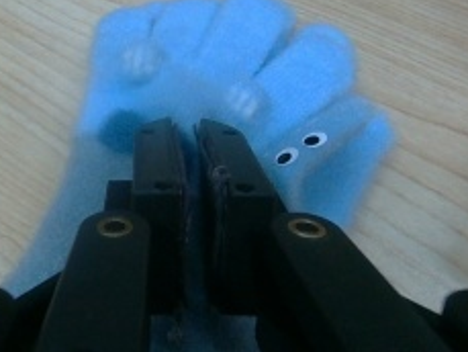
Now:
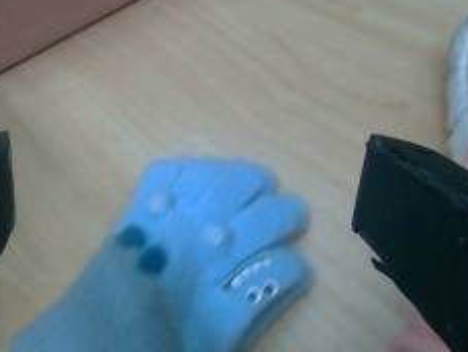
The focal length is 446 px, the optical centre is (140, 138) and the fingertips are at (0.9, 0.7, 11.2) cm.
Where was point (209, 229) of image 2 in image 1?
[234, 93]
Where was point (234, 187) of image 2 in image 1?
[248, 24]
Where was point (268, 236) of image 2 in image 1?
[320, 96]
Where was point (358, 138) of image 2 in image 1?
out of view
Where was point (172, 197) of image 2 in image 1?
[160, 49]
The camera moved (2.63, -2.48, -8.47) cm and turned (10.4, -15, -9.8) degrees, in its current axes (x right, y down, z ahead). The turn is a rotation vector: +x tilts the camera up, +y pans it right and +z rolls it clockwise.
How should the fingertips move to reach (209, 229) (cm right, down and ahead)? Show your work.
Same point in image 1: (234, 93)
Lens distortion: small
Corrected for the turn = (234, 93) rotated by (-10.4, 15, 9.8) degrees = (366, 203)
Shift in x = 366 - 209 = 157 px
Pixels from centre = 366 - 140 = 226 px
Depth = (focal length * move right - pixels from centre * move ahead) / shift = (446 * 2.63 - 226 * (-8.47)) / 157 = (1172.98 - (-1914.22)) / 157 = 3087.2 / 157 = 19.7 cm
Right of the camera = (x - centre x) * depth / focal length = (209 - 140) * 19.7 / 446 = 3.0 cm
Down from the camera = (y - centre y) * depth / focal length = (229 - 138) * 19.7 / 446 = 4.0 cm
Offset = (right, down, depth) - fingertips = (3.0, 4.0, 19.7) - (0.9, 0.7, 11.2) = (2.1, 3.3, 8.5) cm
Would the fingertips close on that exact spot? no
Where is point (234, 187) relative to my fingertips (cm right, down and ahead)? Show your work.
Same point in image 1: (248, 24)
Lens distortion: small
Corrected for the turn = (248, 24) rotated by (-10.4, 15, 9.8) degrees = (391, 132)
Shift in x = 391 - 234 = 157 px
Pixels from centre = 391 - 140 = 251 px
Depth = (focal length * move right - pixels from centre * move ahead) / shift = (446 * 2.63 - 251 * (-8.47)) / 157 = (1172.98 - (-2125.97)) / 157 = 3298.95 / 157 = 21.0 cm
Right of the camera = (x - centre x) * depth / focal length = (234 - 140) * 21.0 / 446 = 4.4 cm
Down from the camera = (y - centre y) * depth / focal length = (187 - 138) * 21.0 / 446 = 2.3 cm
Offset = (right, down, depth) - fingertips = (4.4, 2.3, 21.0) - (0.9, 0.7, 11.2) = (3.5, 1.6, 9.8) cm
Would the fingertips close on that exact spot? no
